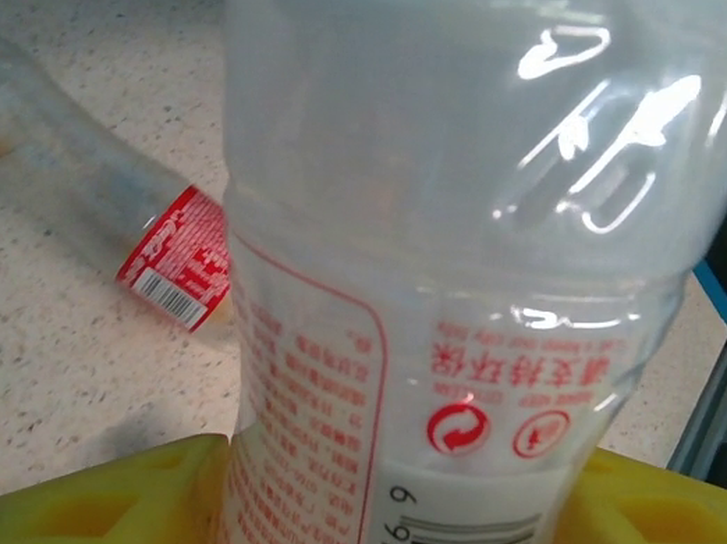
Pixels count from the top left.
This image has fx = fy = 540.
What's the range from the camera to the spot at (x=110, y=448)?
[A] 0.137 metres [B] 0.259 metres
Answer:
[B] 0.259 metres
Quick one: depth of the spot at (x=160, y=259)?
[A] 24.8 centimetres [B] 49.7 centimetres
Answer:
[A] 24.8 centimetres
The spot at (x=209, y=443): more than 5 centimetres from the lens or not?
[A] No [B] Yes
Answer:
[B] Yes
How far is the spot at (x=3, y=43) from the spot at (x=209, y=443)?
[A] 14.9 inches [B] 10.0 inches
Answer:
[B] 10.0 inches
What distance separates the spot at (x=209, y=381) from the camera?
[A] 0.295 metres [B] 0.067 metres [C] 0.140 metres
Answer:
[A] 0.295 metres
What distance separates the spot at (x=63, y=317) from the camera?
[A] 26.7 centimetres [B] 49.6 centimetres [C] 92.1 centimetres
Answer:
[A] 26.7 centimetres
